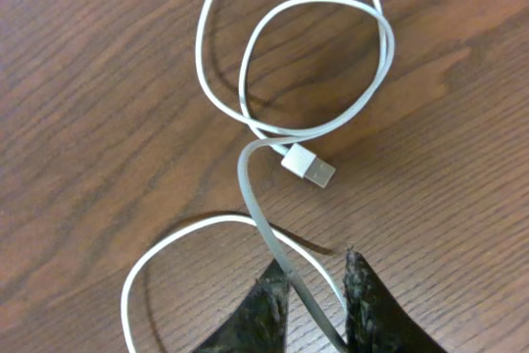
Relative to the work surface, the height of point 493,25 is 0.0 cm.
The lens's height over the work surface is 16.7 cm.
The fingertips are 7.1 cm off the work surface.
